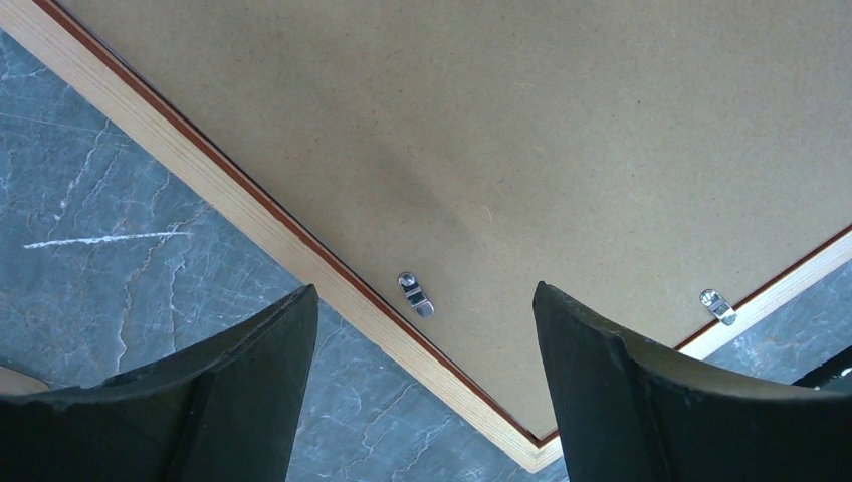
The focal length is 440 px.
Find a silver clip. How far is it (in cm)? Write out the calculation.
Location: (719, 308)
Endpoints: (703, 291), (734, 322)
Size in pixels = sqrt((734 - 703)^2 + (322 - 291)^2) = 44 px
Physical size ≈ 2.2 cm
Distance from the camera = focal length * physical size / size in pixels = 440 * 2.2 / 44 = 22.0 cm
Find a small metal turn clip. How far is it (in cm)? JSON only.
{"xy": [412, 291], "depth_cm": 19.3}
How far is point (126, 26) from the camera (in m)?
0.150
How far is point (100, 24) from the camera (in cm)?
14.9
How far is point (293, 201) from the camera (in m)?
0.176
